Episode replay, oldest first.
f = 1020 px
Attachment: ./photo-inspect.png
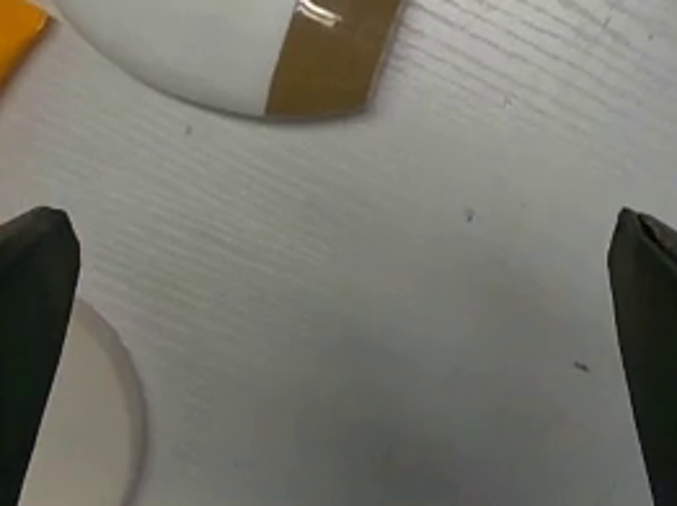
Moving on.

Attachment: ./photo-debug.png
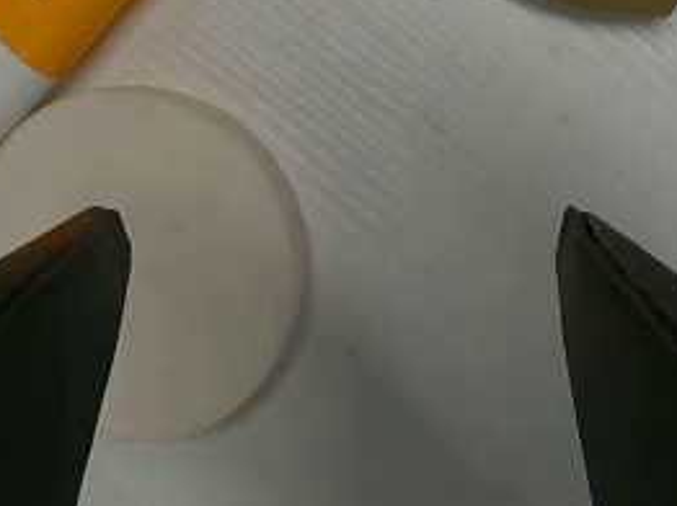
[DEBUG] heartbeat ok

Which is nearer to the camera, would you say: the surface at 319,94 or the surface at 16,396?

surface at 16,396

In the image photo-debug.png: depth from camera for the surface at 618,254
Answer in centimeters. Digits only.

12.5

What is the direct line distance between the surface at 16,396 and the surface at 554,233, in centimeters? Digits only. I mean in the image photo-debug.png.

15.4

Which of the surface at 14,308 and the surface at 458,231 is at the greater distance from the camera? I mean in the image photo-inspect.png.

surface at 458,231

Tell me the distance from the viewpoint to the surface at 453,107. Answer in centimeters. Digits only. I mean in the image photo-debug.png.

23.7

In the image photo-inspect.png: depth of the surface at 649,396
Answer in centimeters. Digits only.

13.2

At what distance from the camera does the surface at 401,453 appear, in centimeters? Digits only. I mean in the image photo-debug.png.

25.8

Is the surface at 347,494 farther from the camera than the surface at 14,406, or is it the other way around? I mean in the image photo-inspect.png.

surface at 347,494

